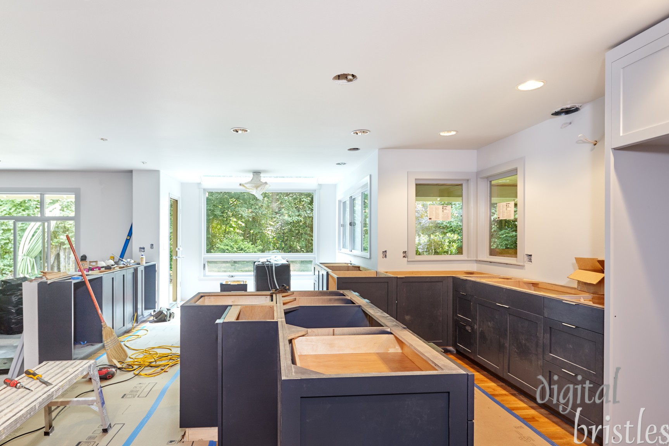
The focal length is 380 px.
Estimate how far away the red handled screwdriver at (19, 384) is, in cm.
214.5
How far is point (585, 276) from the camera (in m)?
2.93
